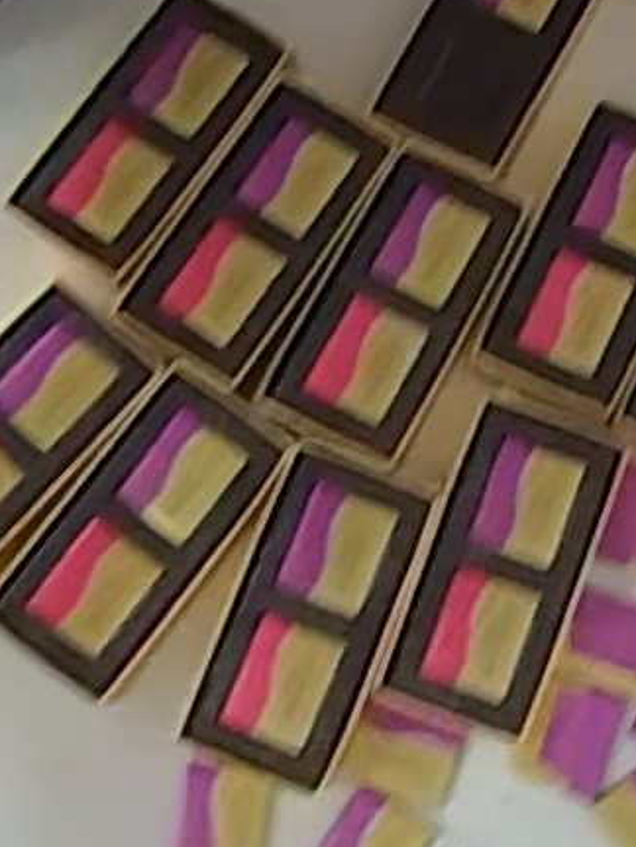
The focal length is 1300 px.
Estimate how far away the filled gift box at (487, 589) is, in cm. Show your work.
Endpoints: (559, 423), (455, 719)
Physical size ≈ 11.5 cm
Size in pixels = sqrt((559 - 455)^2 + (719 - 423)^2) = 314 px
Depth = focal length * physical size / size in pixels = 1300 * 11.5 / 314 = 47.6 cm
